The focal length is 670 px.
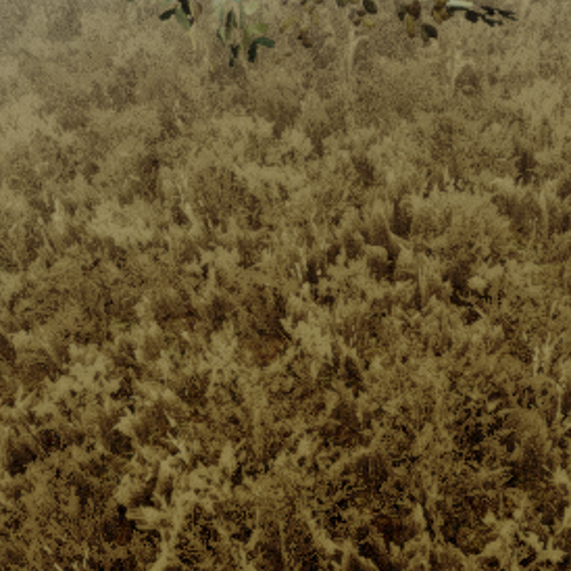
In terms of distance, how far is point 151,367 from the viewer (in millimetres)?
4115

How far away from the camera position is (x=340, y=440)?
12.4 ft

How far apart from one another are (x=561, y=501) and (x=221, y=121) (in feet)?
13.0

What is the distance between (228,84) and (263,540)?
18.1 ft

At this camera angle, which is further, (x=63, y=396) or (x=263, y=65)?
(x=263, y=65)

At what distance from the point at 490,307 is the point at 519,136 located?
1810 mm

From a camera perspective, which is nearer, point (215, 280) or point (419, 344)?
point (419, 344)

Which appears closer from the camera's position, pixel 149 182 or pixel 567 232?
pixel 567 232

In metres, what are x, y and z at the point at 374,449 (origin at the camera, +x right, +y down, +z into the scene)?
(0.45, 0.82, 3.39)

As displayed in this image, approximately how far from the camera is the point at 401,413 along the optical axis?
348cm

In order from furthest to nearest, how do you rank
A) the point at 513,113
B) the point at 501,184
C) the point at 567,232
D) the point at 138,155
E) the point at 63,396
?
the point at 138,155 → the point at 513,113 → the point at 501,184 → the point at 567,232 → the point at 63,396

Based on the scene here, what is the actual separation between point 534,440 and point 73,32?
6928 millimetres

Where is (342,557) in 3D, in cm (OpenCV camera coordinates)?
(25, 116, 292)

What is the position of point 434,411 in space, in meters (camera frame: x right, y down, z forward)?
(0.74, 0.62, 3.33)

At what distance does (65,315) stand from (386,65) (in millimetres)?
4136

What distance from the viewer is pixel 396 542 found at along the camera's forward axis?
3.30 metres

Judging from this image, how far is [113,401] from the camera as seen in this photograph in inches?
152

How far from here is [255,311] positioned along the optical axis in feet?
14.6

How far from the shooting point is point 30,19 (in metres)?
8.34

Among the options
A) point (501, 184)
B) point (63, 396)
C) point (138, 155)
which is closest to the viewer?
point (63, 396)

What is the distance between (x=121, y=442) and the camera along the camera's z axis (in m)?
3.95

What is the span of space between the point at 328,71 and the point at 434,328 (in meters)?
3.95

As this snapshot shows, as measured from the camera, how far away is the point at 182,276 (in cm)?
459
